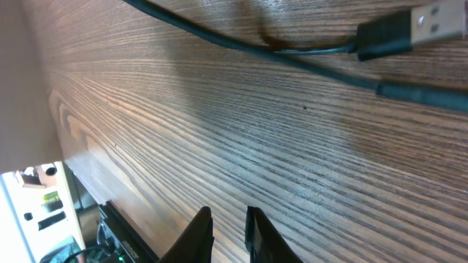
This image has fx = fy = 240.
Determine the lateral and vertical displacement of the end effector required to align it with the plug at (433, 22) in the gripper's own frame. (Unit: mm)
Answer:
It's 66 mm to the right and 72 mm up.
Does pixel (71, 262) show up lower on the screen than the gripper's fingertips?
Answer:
Yes.
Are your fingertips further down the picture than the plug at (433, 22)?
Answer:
Yes.
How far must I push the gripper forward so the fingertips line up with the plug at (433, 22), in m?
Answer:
0.014 m ahead.
